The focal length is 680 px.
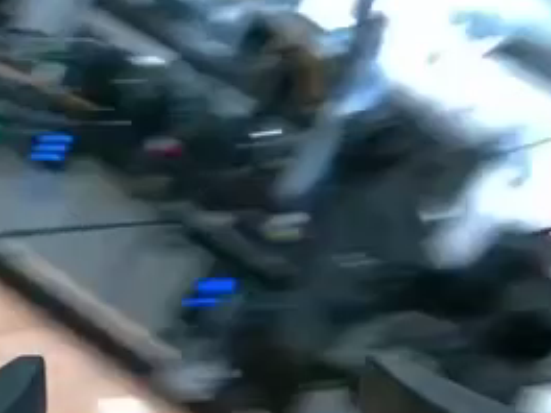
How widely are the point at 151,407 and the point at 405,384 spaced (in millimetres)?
642

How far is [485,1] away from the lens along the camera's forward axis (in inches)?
138.23

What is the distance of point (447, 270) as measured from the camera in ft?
1.987

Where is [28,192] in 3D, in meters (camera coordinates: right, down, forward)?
(-1.573, -0.093, 4.123)

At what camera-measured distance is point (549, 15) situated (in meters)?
3.461

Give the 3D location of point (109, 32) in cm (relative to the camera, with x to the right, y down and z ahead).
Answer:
(-100.2, -104.7, 403.2)

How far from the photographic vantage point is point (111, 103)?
13.351ft

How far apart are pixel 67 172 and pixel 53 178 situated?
0.141 m

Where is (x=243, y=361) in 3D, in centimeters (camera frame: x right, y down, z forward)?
(-3.9, 18.0, 77.9)

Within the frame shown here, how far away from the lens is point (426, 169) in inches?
29.66

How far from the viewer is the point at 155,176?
13.532 feet

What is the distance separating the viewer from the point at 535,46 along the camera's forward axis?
346.1cm

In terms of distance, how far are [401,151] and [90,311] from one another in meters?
0.403

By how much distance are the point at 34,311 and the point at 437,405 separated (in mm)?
719

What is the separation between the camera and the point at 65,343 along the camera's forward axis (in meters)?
0.710

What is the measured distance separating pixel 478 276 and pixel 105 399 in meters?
0.358

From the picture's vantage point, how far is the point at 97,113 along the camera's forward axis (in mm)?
4069
